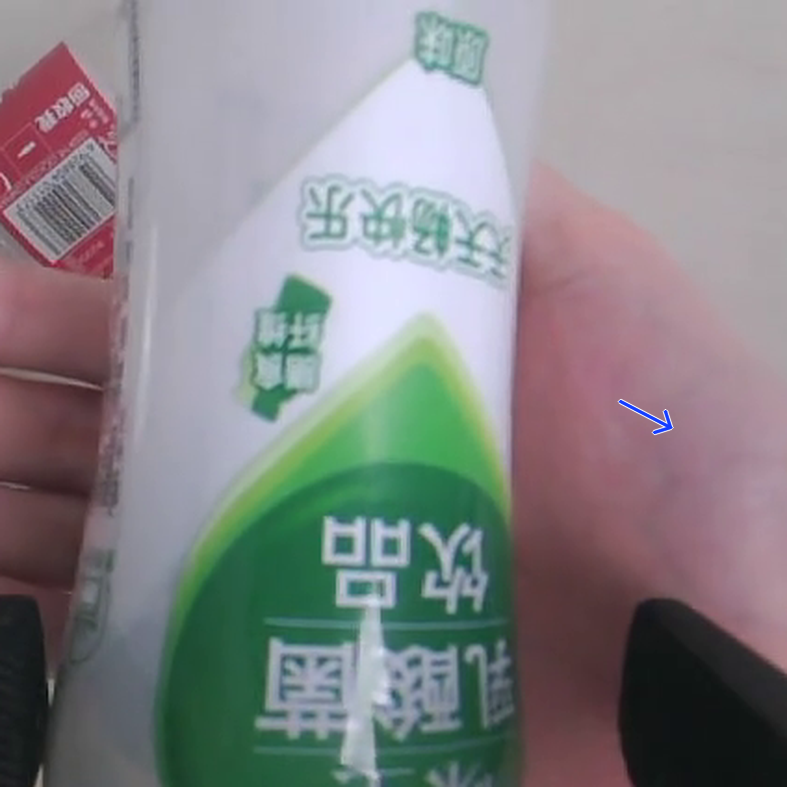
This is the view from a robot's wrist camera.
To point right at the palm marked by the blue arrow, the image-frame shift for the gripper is up.
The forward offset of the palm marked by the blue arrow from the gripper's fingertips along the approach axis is 1.7 cm.
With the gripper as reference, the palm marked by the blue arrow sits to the right.
